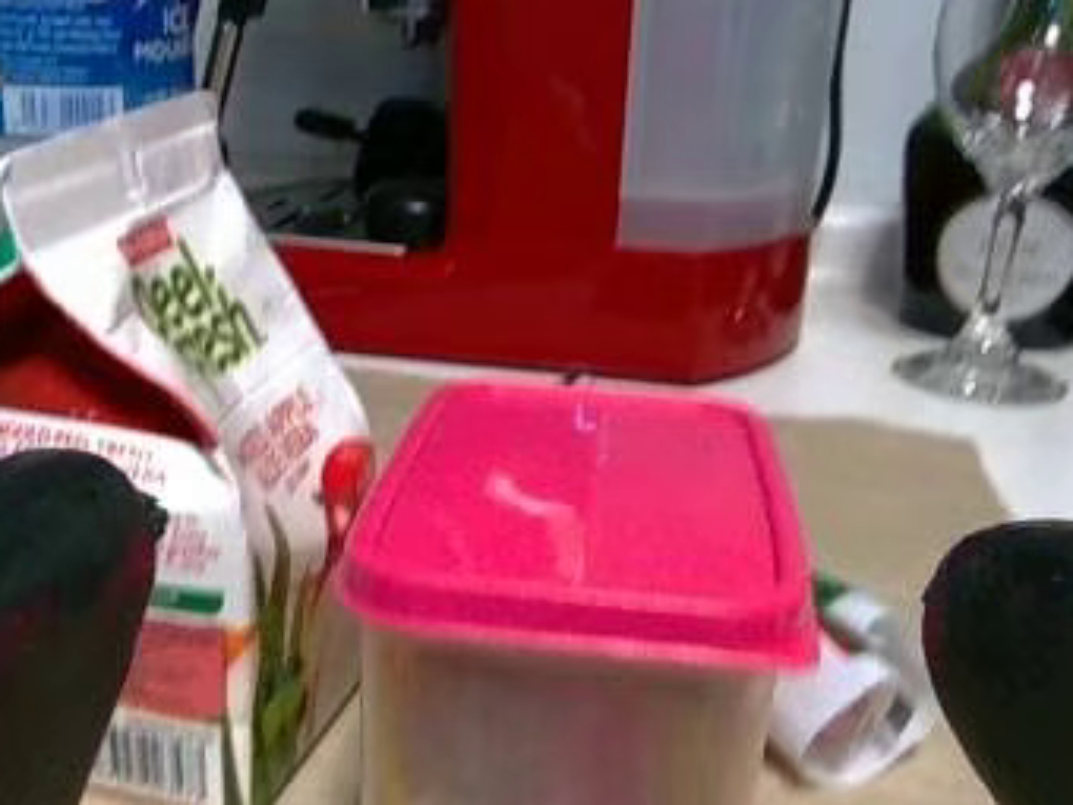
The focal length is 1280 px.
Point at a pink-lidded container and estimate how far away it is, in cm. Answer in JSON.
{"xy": [575, 680], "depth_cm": 15.9}
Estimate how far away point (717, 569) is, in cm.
16.5
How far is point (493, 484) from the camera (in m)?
0.188
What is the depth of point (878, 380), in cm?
48.8
